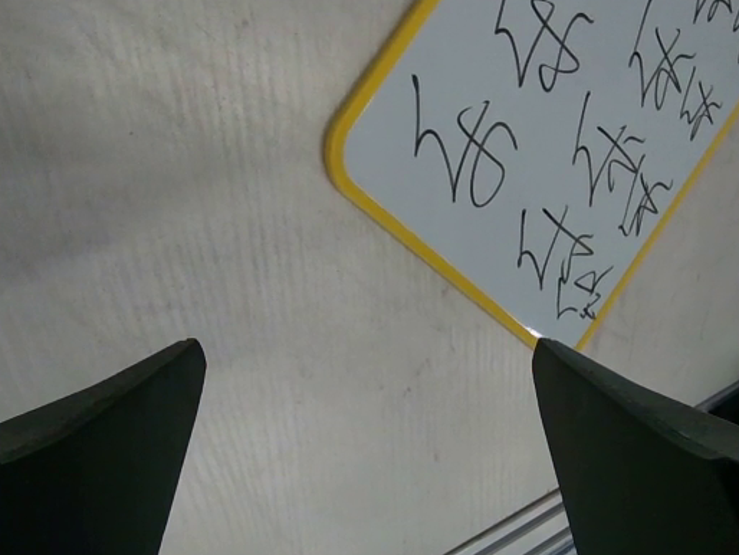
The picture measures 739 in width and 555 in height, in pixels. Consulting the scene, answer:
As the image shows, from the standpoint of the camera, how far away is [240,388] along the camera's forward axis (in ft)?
0.740

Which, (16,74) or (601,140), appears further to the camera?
(601,140)

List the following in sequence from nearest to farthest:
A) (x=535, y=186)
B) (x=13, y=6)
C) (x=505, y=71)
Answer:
1. (x=13, y=6)
2. (x=505, y=71)
3. (x=535, y=186)

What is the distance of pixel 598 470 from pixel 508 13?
0.192 meters

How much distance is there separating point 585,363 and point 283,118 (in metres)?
0.131

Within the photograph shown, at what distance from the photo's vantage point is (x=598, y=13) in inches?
10.05

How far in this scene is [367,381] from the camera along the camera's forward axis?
0.847ft

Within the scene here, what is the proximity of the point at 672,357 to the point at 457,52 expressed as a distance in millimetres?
287

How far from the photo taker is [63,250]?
0.579 feet

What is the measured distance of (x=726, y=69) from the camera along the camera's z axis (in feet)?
1.039

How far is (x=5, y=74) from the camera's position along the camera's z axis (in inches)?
6.10

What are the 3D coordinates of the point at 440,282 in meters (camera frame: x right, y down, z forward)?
(0.033, 0.002, 0.261)

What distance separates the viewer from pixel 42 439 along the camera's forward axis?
0.266 feet

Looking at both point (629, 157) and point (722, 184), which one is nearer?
point (629, 157)

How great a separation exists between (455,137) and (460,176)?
1.7cm

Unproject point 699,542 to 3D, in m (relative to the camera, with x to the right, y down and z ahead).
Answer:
(0.044, 0.035, 0.073)

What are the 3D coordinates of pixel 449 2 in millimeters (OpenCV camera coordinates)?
(31, -105, 216)

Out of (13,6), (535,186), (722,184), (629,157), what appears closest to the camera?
(13,6)

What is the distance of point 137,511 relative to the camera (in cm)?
10.8

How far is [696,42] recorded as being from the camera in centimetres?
29.6

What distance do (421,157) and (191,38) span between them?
0.324 ft

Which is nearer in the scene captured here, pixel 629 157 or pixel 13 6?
pixel 13 6

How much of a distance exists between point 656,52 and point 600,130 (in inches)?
1.94
